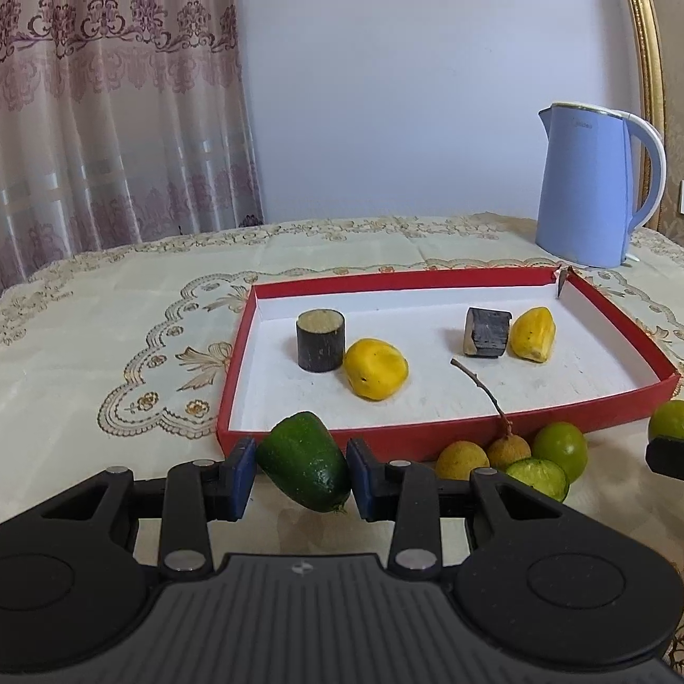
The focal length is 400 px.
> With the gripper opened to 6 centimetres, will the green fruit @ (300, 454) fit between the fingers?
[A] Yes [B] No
[A] Yes
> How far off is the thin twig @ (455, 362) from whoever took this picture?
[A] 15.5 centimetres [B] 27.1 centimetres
[B] 27.1 centimetres
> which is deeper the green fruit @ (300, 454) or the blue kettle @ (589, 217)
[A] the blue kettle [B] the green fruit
[A] the blue kettle
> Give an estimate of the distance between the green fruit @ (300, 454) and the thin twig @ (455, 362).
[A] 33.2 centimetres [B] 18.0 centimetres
[B] 18.0 centimetres
